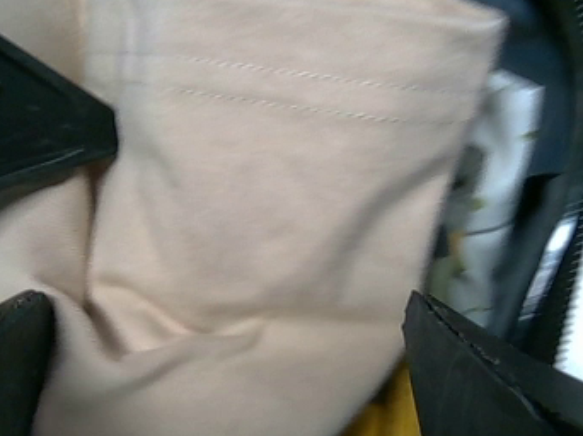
How much more must the gripper move forward for its fingers to be level with the cloth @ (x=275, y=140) in centimeters? Tell me briefly.
=> Something like 3.0 cm.
How far do the fingertips need to slide left or right to match up with the cloth in centimeters? Tell me briefly.
=> 1.0 cm right or so.
